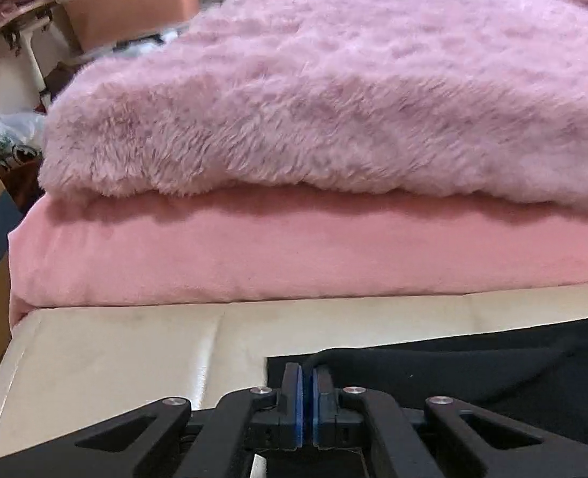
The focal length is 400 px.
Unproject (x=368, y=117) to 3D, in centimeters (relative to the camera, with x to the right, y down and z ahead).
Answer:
(5.1, -8.5, 26.5)

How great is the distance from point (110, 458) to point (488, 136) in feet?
0.948

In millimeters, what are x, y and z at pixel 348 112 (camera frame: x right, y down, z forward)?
(37, -88, 266)

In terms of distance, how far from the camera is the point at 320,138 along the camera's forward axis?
270 mm

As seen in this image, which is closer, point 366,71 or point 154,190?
point 366,71

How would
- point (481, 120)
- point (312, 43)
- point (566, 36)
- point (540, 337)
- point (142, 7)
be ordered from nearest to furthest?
point (540, 337)
point (481, 120)
point (312, 43)
point (566, 36)
point (142, 7)

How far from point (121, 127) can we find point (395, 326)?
9.95 inches

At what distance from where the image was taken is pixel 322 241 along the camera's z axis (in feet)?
0.952

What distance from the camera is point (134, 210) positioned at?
1.053 ft

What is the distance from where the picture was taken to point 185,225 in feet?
1.007

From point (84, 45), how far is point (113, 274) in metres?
1.392

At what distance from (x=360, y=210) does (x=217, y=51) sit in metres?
0.183

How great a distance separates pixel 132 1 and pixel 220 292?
135.6 cm

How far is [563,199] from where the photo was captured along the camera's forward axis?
26.8 centimetres

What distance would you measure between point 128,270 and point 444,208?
25.3cm

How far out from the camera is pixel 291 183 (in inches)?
11.92

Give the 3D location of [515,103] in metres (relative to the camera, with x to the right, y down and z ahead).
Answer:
(0.163, -0.106, 0.253)

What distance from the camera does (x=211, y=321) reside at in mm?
278

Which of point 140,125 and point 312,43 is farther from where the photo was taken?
point 312,43

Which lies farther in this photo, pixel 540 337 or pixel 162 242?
pixel 162 242

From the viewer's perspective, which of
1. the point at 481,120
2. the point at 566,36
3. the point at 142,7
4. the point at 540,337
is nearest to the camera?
the point at 540,337

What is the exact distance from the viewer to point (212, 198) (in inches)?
12.13

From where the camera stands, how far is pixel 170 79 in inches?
10.85
